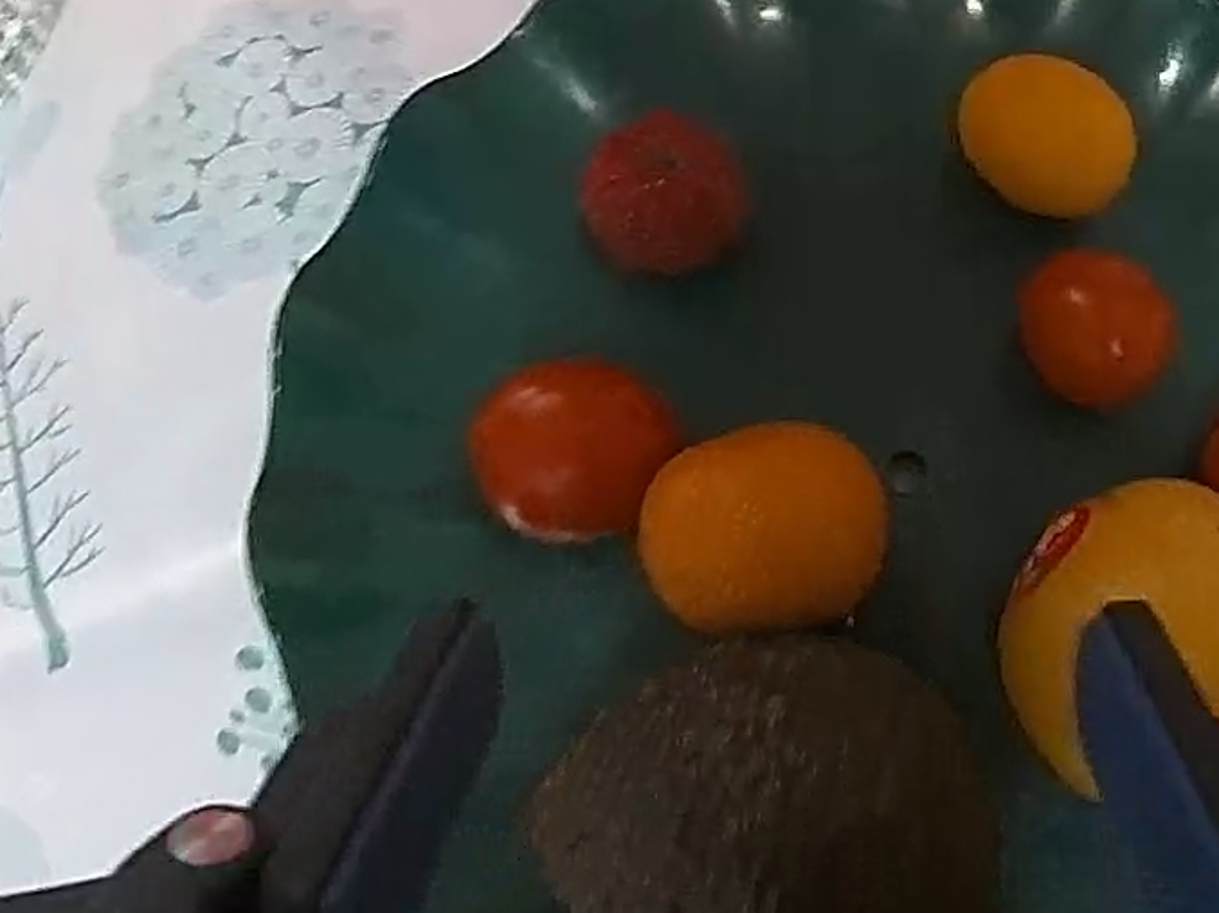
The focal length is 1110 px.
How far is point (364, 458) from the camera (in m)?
0.197
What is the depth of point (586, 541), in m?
0.202
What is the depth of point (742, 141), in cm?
23.3
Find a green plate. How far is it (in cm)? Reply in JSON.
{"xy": [825, 35], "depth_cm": 23.6}
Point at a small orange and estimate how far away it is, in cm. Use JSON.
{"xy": [764, 532], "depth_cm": 16.7}
